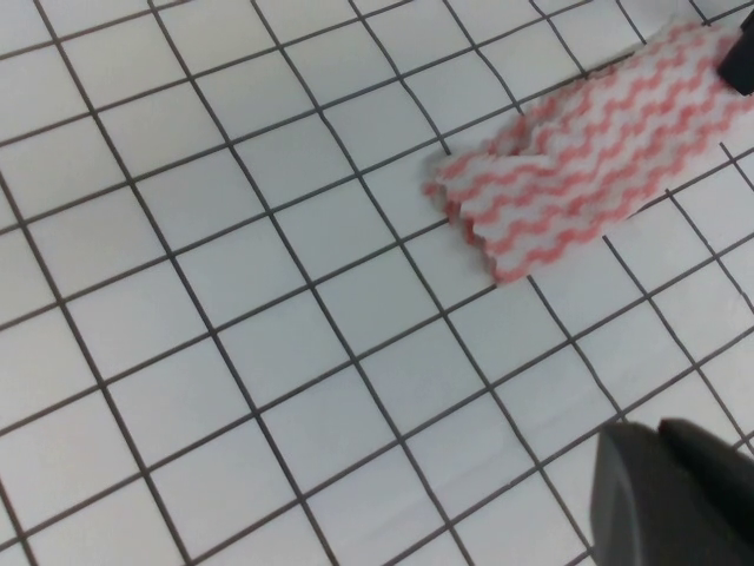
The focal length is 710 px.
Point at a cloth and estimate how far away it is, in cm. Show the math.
Location: (603, 144)
Edges: (568, 88), (640, 205)
Apparent span = sqrt((640 - 568)^2 + (205 - 88)^2) = 137 px
True span ≈ 7.7 cm
Distance from the camera = focal length * true span / apparent span = 710 * 7.7 / 137 = 39.9 cm
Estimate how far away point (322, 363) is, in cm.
31.5
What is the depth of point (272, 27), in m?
0.377
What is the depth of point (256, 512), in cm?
28.9
